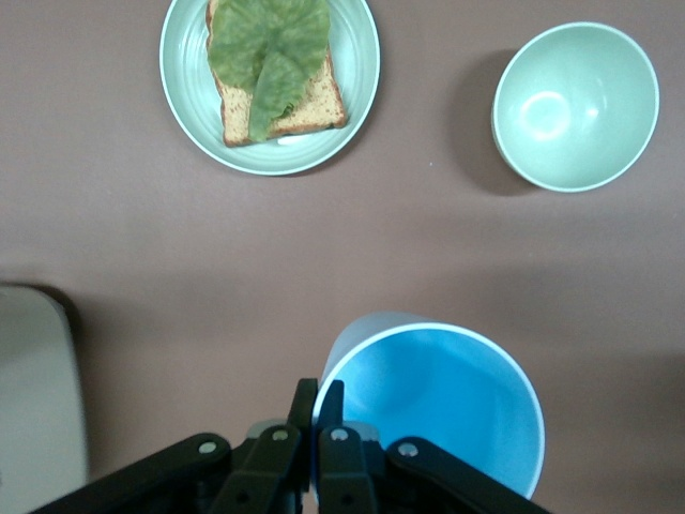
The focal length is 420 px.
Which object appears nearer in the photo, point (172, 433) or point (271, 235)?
point (271, 235)

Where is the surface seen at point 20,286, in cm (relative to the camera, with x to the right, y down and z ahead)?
(-34.2, 2.6, 43.3)

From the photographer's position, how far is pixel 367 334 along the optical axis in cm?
14.5

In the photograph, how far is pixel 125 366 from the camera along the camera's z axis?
444mm

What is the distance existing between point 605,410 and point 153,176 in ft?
1.73

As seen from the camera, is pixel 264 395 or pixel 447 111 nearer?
pixel 447 111

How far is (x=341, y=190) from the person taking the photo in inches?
16.10

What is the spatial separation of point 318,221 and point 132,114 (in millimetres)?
210

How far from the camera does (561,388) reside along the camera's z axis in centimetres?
43.5

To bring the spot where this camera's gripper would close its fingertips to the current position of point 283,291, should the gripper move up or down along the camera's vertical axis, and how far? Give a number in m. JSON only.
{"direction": "up", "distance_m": 0.031}

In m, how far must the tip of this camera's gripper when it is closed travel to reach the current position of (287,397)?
0.30

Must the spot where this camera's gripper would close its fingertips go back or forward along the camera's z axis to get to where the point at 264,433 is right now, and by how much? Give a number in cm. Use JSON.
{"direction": "back", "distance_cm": 4.5}

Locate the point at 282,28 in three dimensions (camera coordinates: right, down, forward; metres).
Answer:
(-0.056, -0.204, 0.361)

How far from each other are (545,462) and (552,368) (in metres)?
0.11

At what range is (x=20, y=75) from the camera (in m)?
0.40

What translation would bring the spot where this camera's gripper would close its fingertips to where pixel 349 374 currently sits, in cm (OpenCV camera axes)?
(1.2, -0.3, 5.4)

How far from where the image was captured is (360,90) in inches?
15.08

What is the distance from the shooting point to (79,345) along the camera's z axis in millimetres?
441

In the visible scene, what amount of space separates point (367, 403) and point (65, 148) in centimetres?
39.5

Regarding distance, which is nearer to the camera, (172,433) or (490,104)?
(490,104)

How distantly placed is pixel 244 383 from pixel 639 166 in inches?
17.88

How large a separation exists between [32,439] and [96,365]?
9.0cm

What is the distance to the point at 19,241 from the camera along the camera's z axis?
16.73 inches

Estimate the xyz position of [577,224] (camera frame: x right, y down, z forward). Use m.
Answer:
(0.229, -0.037, 0.408)

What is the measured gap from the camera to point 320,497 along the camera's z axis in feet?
0.28
